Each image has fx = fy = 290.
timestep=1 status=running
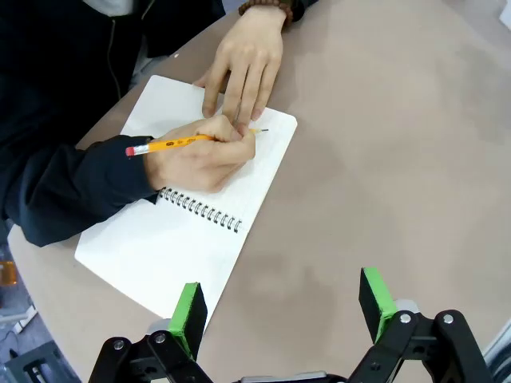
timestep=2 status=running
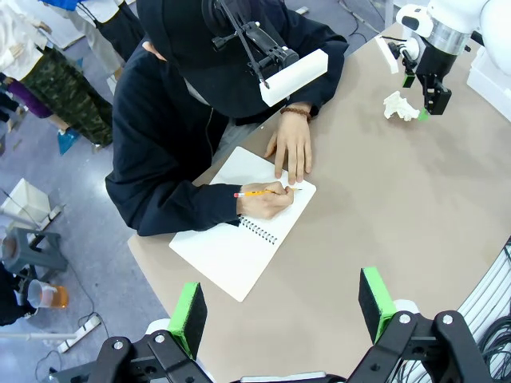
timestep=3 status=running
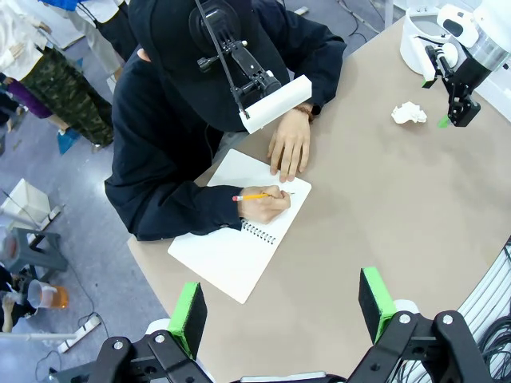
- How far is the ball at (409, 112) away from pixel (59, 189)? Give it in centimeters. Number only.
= 237.3
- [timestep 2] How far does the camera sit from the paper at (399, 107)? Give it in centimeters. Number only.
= 57.4
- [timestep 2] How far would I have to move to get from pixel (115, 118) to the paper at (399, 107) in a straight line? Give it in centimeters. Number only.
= 61.5
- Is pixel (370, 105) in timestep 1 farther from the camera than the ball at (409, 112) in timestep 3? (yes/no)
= no
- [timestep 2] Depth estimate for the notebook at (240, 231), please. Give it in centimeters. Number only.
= 59.4
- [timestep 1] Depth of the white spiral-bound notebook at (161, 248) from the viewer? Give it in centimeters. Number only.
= 32.6
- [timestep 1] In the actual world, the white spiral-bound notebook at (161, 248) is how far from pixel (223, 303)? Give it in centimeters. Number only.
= 9.7
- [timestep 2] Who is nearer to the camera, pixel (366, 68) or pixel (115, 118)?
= pixel (115, 118)
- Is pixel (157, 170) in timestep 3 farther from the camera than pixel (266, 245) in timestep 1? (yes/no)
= yes
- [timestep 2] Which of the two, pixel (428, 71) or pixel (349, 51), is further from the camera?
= pixel (349, 51)
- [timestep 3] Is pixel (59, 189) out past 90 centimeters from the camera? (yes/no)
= yes
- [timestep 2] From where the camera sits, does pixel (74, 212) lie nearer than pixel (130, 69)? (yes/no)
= no
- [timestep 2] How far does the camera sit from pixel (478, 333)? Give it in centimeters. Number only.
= 49.6
